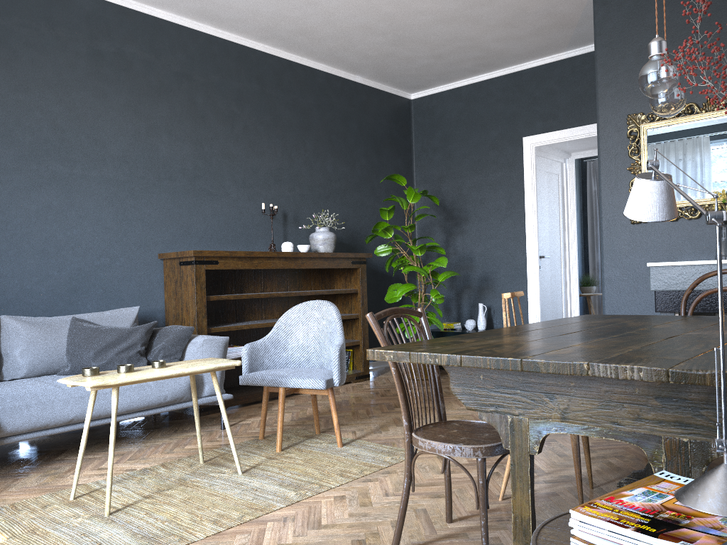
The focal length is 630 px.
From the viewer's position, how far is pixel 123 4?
4512 millimetres

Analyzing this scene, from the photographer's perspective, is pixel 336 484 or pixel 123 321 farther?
pixel 123 321

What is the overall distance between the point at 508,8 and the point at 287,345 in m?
3.16

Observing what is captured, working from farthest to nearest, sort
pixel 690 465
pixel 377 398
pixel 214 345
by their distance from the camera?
pixel 377 398 > pixel 214 345 > pixel 690 465

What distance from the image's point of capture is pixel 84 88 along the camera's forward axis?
4.29 m

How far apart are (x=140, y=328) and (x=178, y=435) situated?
2.31 ft

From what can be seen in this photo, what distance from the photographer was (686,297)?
114 inches

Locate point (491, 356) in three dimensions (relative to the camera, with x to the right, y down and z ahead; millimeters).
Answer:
(312, 180, 1531)

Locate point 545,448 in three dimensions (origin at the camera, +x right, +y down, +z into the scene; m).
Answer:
(0.96, 0.88, 3.32)

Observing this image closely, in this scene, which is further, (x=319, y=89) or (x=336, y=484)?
(x=319, y=89)

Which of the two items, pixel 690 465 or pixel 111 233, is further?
pixel 111 233

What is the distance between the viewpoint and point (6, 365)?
3618 mm

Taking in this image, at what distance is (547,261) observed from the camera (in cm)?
650

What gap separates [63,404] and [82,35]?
101 inches

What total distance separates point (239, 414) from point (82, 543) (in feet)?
7.23

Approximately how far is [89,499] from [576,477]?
205 centimetres

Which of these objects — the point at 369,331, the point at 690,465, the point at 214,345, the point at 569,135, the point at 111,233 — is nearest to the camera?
the point at 690,465

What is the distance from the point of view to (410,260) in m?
5.84

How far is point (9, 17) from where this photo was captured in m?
3.94

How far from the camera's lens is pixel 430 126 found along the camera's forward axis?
22.8 feet

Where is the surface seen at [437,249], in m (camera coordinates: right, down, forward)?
(0.69, -0.31, 5.87)

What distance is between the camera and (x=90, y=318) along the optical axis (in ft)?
13.0

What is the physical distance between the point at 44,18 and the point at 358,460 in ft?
11.3
